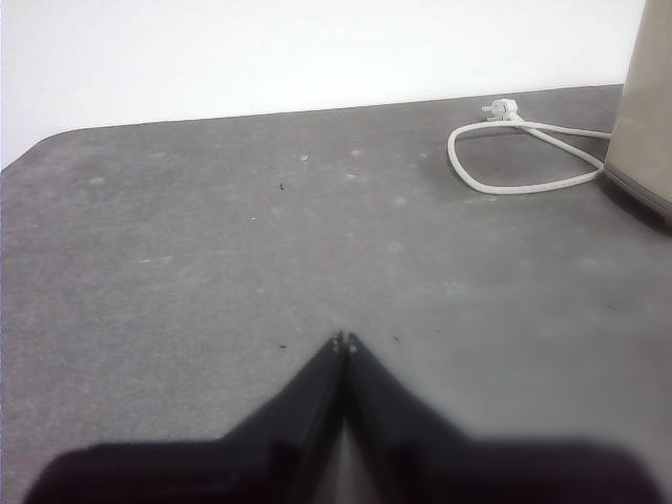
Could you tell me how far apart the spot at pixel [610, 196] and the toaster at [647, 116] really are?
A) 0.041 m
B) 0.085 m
B)
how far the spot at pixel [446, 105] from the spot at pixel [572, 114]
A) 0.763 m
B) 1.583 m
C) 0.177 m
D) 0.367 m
C)
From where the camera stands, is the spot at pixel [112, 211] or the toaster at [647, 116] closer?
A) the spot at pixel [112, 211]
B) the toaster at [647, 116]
B)
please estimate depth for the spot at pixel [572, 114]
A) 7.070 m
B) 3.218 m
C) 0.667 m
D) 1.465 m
C)
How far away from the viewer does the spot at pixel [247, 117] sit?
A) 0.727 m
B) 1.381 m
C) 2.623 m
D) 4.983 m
A)
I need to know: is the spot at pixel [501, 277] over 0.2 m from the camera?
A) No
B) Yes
B)
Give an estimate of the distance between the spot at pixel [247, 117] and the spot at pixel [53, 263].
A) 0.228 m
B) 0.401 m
B)
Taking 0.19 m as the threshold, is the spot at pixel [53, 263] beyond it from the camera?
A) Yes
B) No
A)
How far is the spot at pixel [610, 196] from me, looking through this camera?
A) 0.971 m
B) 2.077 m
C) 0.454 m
C)
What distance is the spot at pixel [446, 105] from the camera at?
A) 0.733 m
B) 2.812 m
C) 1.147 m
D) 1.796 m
A)
